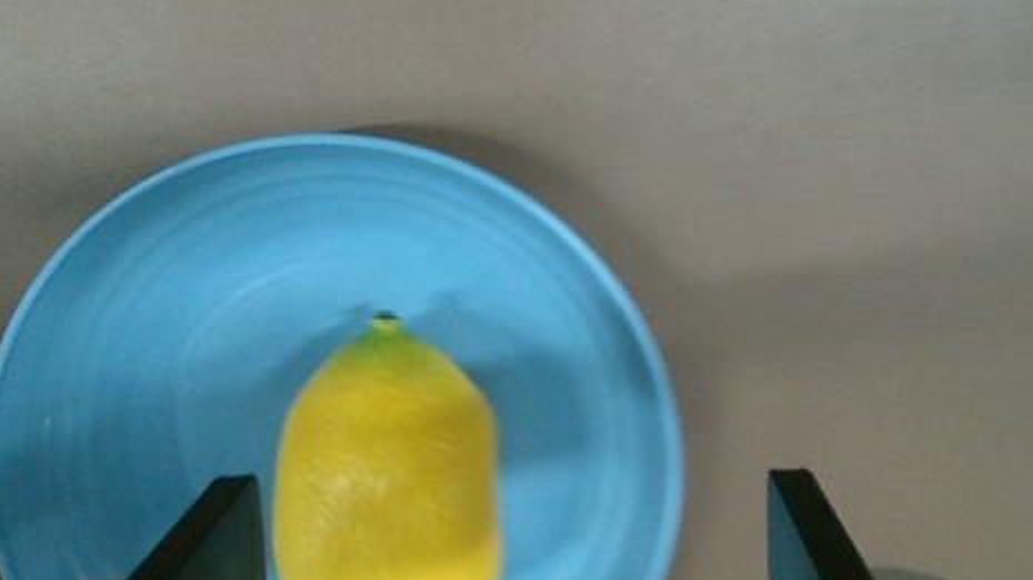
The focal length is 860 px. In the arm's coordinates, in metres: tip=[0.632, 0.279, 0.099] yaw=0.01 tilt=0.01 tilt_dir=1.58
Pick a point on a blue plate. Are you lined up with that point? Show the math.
Blue plate: pixel (125, 298)
Spot straight below the gripper: (534, 337)
Error right in the image ≈ -0.119 m
Error up in the image ≈ 0.015 m
Image right, in the arm's axes = (cos(yaw), sin(yaw)) = (cos(0.01), sin(0.01)) = (1.000, 0.010)
Image up, in the arm's axes = (-sin(yaw), cos(yaw)) = (-0.010, 1.000)
Move = error right × image right + error up × image up = -0.119 × (1.000, 0.010) + 0.015 × (-0.010, 1.000) = (-0.119, 0.014) m
Target = tip + move = (0.632, 0.279) + (-0.119, 0.014) = (0.513, 0.293) m
Length of the move = √((-0.119)² + 0.014²) = 0.120 m
Lined up (within 0.02 m)? 0.120 ≥ 0.02, so no
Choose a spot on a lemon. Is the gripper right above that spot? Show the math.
Lemon: pixel (389, 503)
Spot straight below the gripper: (534, 337)
Error right in the image ≈ -0.034 m
Error up in the image ≈ -0.026 m
Image right, in the arm's axes = (cos(yaw), sin(yaw)) = (cos(0.01), sin(0.01)) = (1.000, 0.010)
Image up, in the arm's axes = (-sin(yaw), cos(yaw)) = (-0.010, 1.000)
Move = error right × image right + error up × image up = -0.034 × (1.000, 0.010) + (-0.026) × (-0.010, 1.000) = (-0.034, -0.026) m
Target = tip + move = (0.632, 0.279) + (-0.034, -0.026) = (0.598, 0.253) m
Length of the move = √((-0.034)² + (-0.026)²) = 0.043 m
Lined up (within 0.02 m)? 0.043 ≥ 0.02, so no
